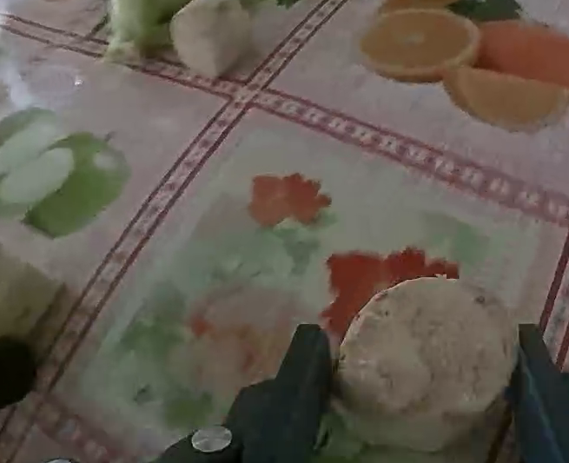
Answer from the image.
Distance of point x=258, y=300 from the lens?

I'd say 14.5 cm.

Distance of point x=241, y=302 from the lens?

I'd say 14.5 cm.

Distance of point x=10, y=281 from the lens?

I'd say 14.1 cm.

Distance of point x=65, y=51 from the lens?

I'd say 22.5 cm.

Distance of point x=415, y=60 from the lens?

I'd say 18.2 cm.

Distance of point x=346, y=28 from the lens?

I'd say 19.7 cm.

